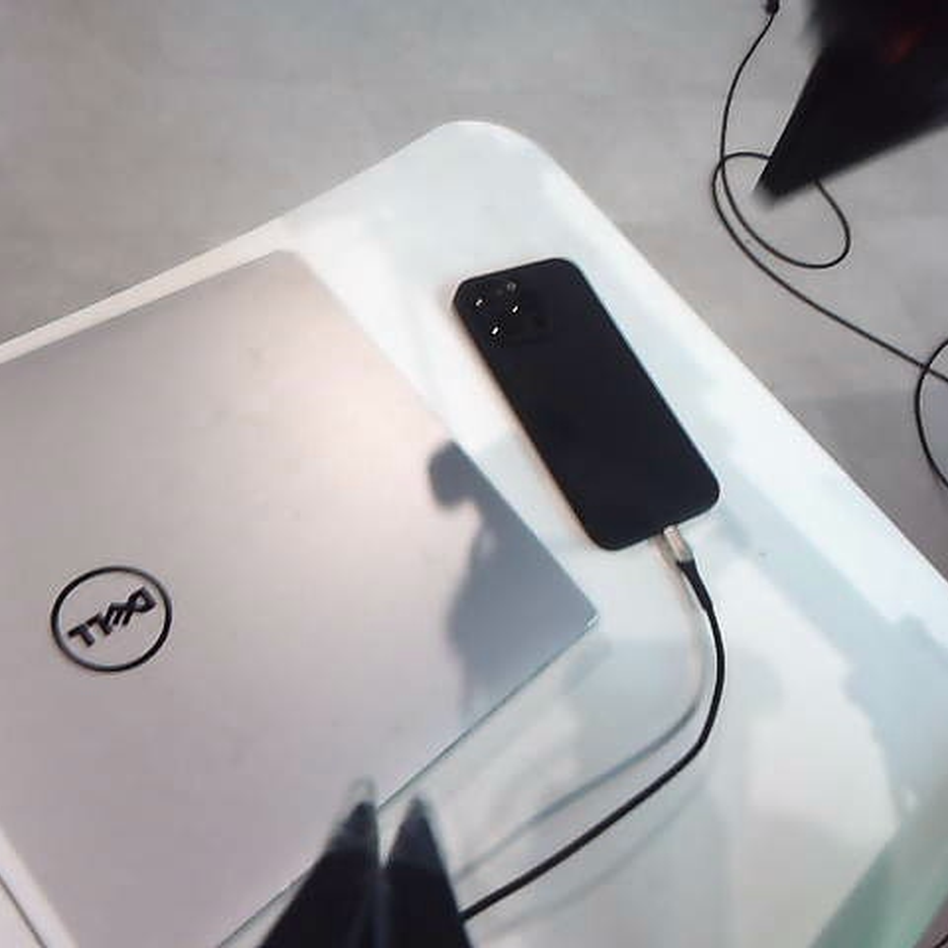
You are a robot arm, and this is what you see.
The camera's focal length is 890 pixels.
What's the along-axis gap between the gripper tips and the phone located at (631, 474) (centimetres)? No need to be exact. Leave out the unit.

32

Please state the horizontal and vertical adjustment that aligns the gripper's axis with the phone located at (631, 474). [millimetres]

83 right and 133 down

